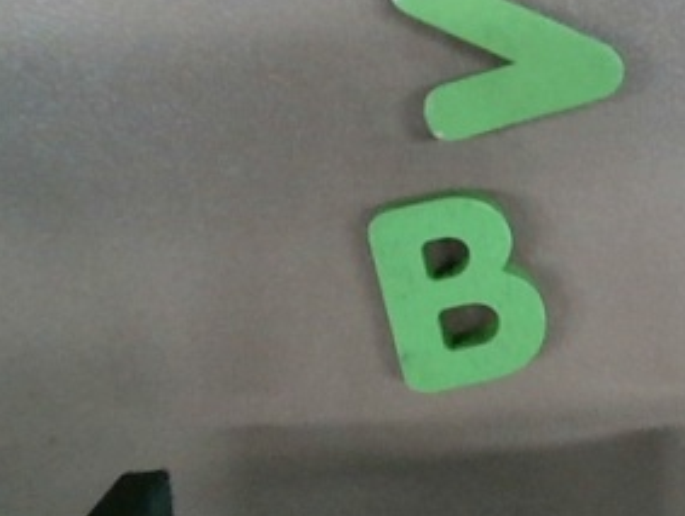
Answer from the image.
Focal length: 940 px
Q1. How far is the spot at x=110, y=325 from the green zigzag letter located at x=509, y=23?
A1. 3.3 inches

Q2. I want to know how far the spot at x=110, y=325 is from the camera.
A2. 6.6 inches

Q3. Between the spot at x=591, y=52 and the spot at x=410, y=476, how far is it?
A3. 3.1 inches

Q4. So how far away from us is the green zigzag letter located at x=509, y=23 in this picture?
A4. 5.5 inches

